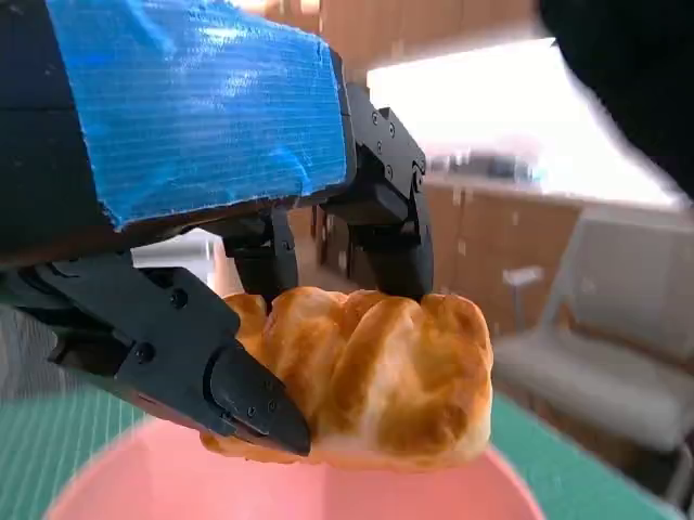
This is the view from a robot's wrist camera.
> Where along the depth axis is point 426,70, counting from the camera (metres)? No need to be exact. Answer in a sentence.
It's about 2.4 meters away.
> Where along the depth axis is point 531,235, counting from the camera (metres)? No need to be exact. Answer in a sentence.
It's about 1.7 meters away.
> Where along the depth axis is point 611,408, counting from the camera (metres)? No need to be exact. Answer in a sentence.
It's about 1.0 meters away.
> Where along the depth axis is point 519,196, counting from the camera (metres)? No need to be exact. Answer in a sentence.
It's about 1.8 meters away.
> Where along the depth axis is point 591,281, counting from the camera (metres)? No need to be exact. Answer in a sentence.
It's about 1.4 meters away.
> How far is point 426,70 away from point 591,281 (metres)? No need to be exact. Tell me briefly.
roughly 1.6 meters
